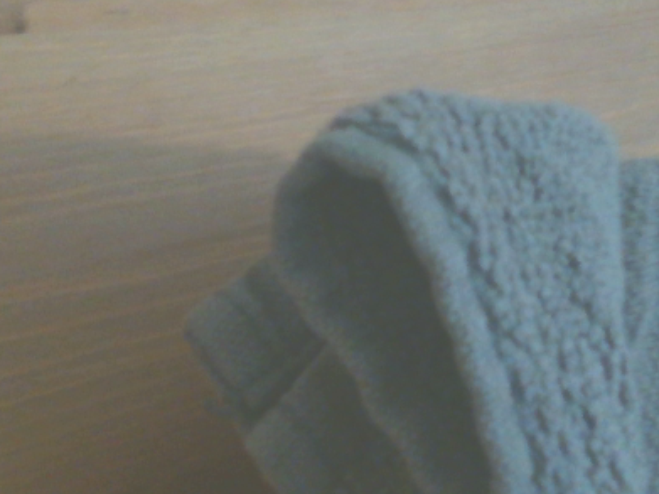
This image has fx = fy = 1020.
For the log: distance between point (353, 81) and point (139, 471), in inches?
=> approx 4.1 inches
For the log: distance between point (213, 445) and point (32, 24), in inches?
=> approx 3.7 inches
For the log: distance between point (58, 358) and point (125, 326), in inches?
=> approx 0.6 inches
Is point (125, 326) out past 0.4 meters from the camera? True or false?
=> false
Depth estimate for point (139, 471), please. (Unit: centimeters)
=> 20.9 centimeters from the camera.
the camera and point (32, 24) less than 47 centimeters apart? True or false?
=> true
